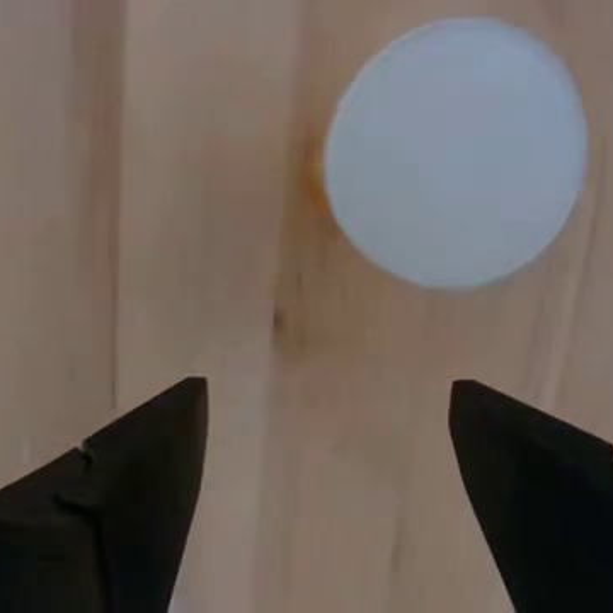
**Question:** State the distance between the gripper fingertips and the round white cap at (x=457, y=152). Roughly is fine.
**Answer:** About 5 centimetres from the round white cap at (x=457, y=152).

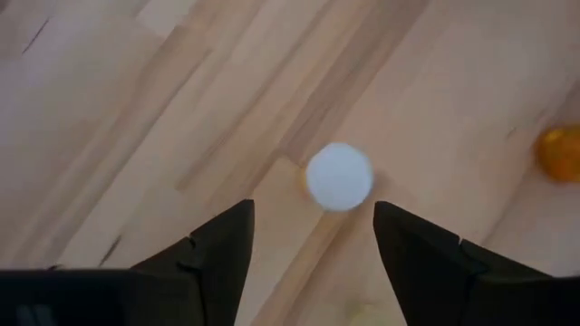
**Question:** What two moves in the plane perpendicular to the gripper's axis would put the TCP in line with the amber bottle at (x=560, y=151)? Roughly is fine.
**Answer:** Shift 15 centimetres right and 0 centimetres up.

